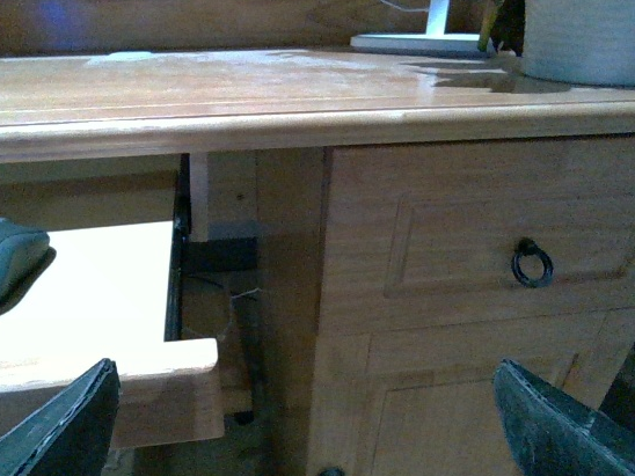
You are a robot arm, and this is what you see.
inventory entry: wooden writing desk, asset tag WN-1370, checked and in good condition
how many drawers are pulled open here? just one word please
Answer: one
Along the tool's pointing axis, how far past the tip is the drawer at (473, 251) (cm)? Format: JSON
Answer: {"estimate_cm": 30.6}
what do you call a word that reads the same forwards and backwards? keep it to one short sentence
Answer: it's called a palindrome.
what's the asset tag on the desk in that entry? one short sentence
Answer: the desk's asset tag is WN-1370.
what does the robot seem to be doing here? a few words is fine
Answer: working with a desk drawer
How far left or right should I steer the arm to line up with the drawer at (473, 251) (cm)? Format: JSON Positive means right.
Answer: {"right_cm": 18.5}
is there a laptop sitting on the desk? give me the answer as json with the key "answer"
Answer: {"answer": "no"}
